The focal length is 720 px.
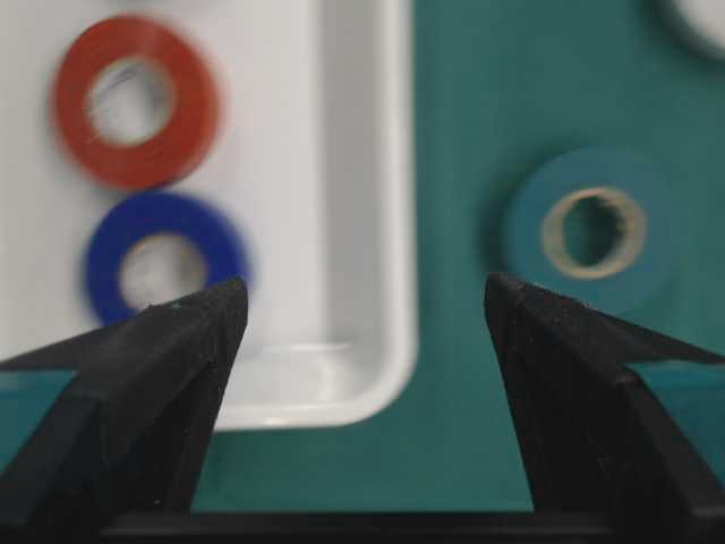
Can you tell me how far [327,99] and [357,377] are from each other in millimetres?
125

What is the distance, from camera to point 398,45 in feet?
0.93

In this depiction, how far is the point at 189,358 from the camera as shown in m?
0.13

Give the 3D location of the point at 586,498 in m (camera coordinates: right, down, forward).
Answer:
(0.040, 0.040, 0.124)

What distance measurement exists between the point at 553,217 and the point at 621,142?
4.8 centimetres

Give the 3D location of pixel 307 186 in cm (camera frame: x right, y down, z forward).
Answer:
(-2.0, -3.7, 32.8)

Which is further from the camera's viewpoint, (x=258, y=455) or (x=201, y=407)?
(x=258, y=455)

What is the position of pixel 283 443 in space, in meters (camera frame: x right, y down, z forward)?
(-0.032, 0.083, 0.339)

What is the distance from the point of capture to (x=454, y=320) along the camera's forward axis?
0.33 meters

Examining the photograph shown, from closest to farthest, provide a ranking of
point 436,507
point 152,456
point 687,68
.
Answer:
1. point 152,456
2. point 687,68
3. point 436,507

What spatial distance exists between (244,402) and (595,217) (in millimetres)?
171

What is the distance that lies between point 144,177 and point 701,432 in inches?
10.58

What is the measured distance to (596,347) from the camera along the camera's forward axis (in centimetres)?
11.3

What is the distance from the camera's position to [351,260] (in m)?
0.33

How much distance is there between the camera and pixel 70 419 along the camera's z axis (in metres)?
0.09

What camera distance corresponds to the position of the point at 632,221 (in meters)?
0.30

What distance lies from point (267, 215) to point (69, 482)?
24.9 cm

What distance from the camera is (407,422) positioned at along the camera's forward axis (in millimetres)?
332

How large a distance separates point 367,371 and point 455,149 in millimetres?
105

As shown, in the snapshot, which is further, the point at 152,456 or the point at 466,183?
the point at 466,183

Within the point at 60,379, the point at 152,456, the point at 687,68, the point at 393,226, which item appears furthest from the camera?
the point at 687,68

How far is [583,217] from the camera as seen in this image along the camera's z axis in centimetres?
31.5

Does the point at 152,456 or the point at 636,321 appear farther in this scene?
the point at 636,321
